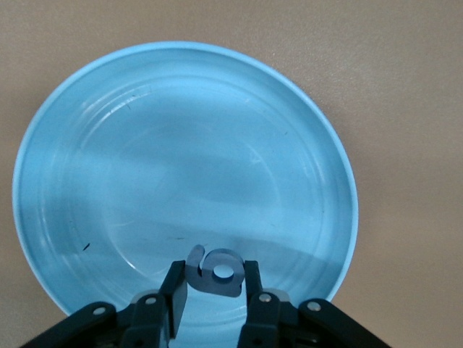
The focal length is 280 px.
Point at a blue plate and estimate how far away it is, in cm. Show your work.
Location: (304, 145)
Edge pixels: (13, 182), (350, 168)
Apparent span = √((350 − 13)² + (182 − 168)²) = 337 px
Physical span ≈ 18.5 cm
Distance = focal length × physical span ÷ apparent span = 280 × 18.5 ÷ 337 = 15.4 cm
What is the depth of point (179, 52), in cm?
14.0
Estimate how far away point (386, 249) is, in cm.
18.1
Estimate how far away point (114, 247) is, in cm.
18.3
